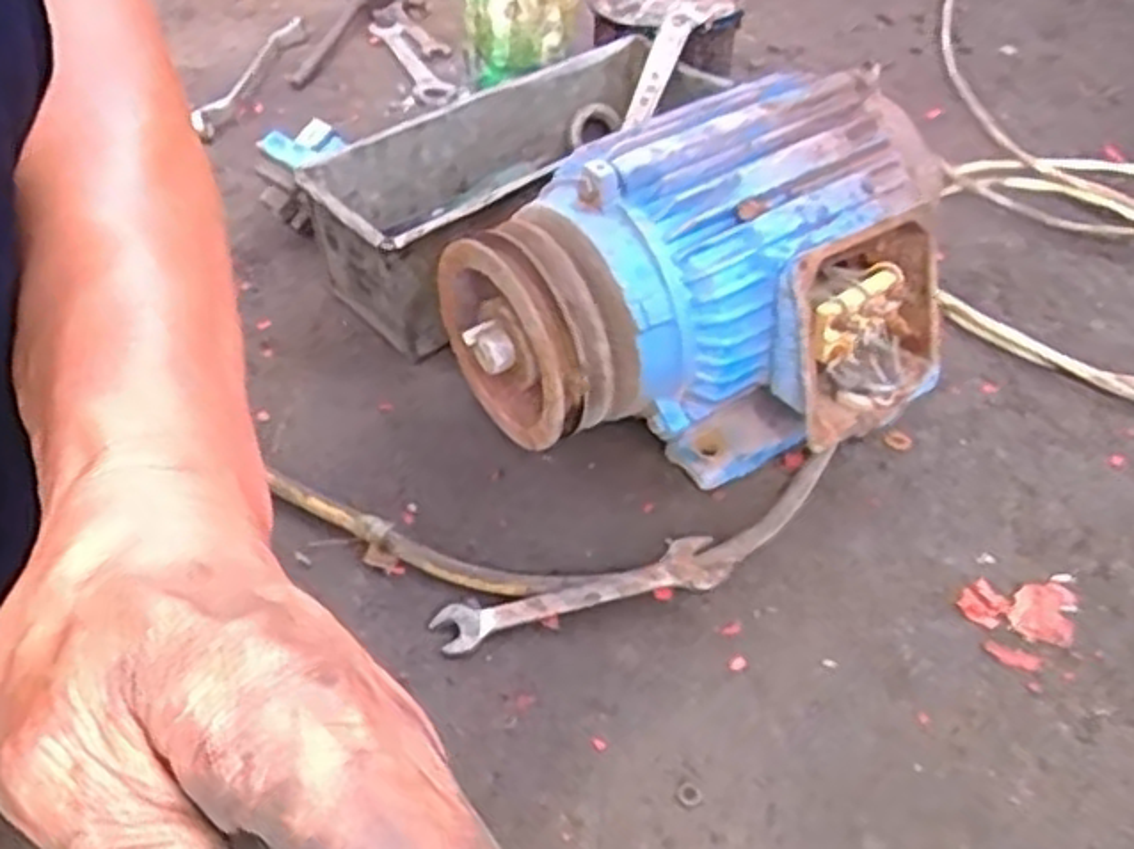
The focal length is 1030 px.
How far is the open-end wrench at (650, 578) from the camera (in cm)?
54.5
